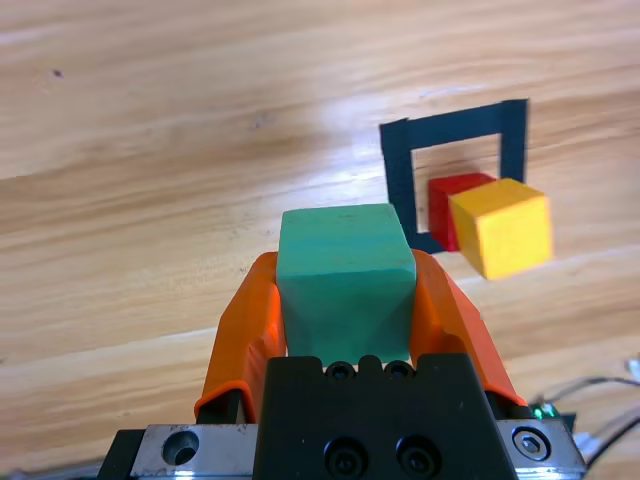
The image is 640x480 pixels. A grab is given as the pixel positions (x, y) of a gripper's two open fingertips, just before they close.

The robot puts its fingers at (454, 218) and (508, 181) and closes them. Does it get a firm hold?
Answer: No

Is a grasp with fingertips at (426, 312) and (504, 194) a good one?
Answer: No

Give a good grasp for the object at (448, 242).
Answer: [[448, 260], [530, 178]]

